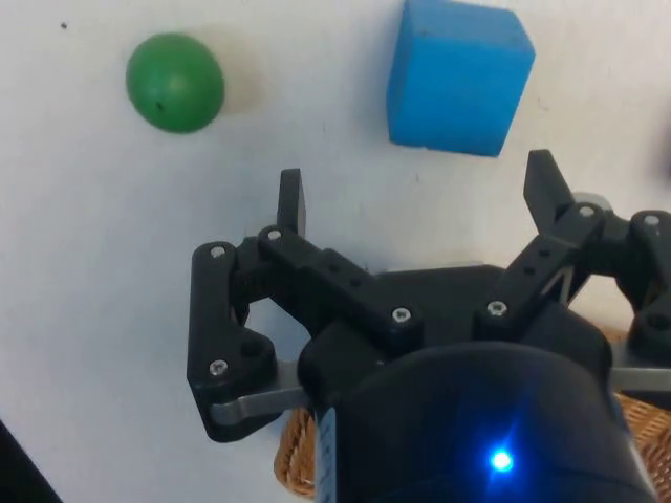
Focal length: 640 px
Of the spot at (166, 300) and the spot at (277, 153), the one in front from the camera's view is the spot at (277, 153).
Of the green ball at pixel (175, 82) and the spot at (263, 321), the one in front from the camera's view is the green ball at pixel (175, 82).
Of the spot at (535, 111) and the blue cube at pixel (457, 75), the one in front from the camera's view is the blue cube at pixel (457, 75).
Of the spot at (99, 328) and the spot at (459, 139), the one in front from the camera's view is the spot at (459, 139).
